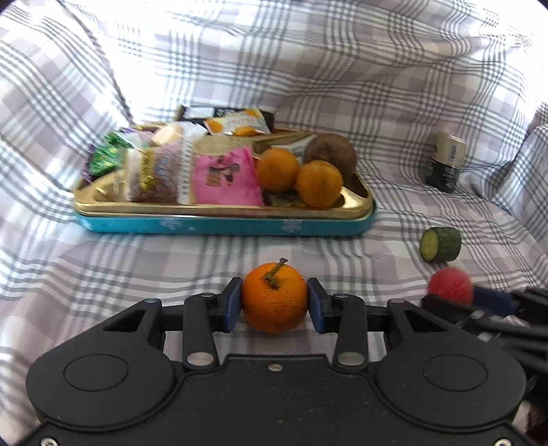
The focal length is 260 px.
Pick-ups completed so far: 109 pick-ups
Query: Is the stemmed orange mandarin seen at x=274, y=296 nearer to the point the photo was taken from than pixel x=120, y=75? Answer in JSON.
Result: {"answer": true}
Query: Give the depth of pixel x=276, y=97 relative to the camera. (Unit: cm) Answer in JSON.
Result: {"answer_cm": 34.4}
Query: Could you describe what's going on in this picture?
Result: A black robotic gripper reaches in from the bottom over a checked grey and white cloth, with an orange fruit near its fingers. Behind it is a teal-sided tray filled with colourful packets and some round fruit. A few other small items sit off to the right.
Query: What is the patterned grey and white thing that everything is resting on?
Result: A checked cloth
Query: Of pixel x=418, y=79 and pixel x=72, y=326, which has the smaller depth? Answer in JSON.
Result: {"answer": "pixel x=72, y=326"}
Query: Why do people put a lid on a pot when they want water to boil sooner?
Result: A lid traps heat and steam, so the water warms up faster.
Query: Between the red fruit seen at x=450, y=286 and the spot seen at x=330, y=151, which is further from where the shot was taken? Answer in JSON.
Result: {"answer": "spot seen at x=330, y=151"}
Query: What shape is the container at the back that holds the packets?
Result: A rectangle with rounded corners
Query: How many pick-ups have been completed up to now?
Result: So far, 109 pick-ups have been completed.
